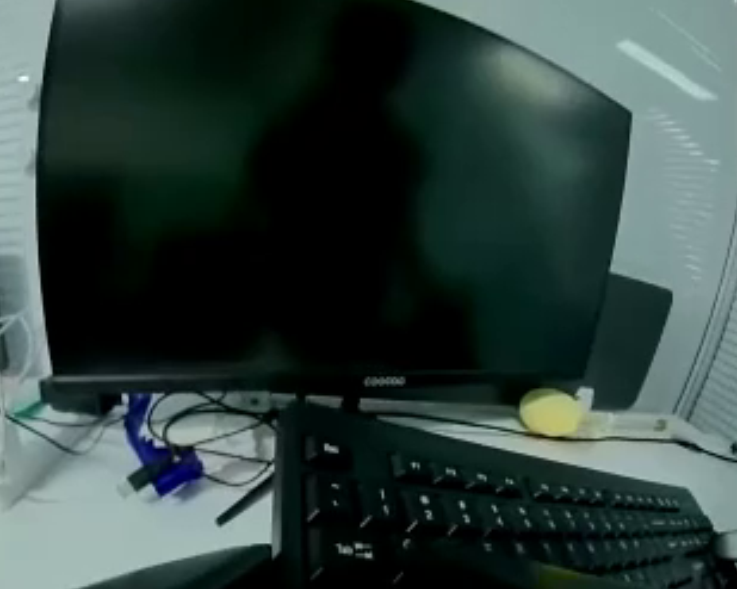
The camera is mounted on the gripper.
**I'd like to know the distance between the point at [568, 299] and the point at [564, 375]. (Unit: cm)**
About 10 cm, straight-line.

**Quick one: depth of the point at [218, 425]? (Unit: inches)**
14 in or so.

